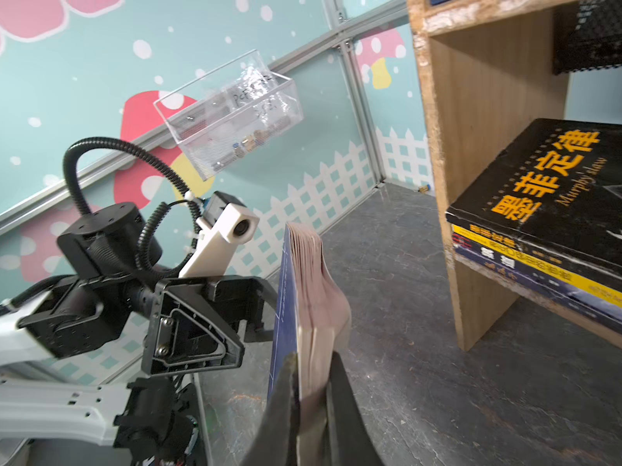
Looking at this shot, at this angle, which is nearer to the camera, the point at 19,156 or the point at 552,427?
the point at 552,427

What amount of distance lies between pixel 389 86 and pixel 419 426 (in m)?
0.678

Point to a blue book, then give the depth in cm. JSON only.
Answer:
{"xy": [301, 302], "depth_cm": 9.2}

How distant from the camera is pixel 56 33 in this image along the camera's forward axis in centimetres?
45.1

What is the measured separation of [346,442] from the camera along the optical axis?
6.2cm

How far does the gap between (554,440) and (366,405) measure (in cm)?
22.7

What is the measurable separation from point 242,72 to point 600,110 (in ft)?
2.056

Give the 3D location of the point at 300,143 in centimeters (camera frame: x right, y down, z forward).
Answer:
(-3.0, -23.9, 73.4)

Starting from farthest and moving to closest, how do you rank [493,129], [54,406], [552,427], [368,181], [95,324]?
1. [368,181]
2. [54,406]
3. [552,427]
4. [95,324]
5. [493,129]

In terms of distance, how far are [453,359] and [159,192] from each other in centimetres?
66.5

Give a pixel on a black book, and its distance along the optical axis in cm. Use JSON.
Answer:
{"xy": [576, 181], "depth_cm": 21.0}

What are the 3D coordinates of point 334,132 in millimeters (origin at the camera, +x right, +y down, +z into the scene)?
(72, -286, 774)

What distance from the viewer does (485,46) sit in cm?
20.3

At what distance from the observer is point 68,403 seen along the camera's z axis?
378 mm

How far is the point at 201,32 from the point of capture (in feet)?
1.784

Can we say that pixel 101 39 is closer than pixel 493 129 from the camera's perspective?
No

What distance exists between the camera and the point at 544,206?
8.26 inches

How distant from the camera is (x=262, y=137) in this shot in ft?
1.782

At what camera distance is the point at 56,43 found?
0.455m
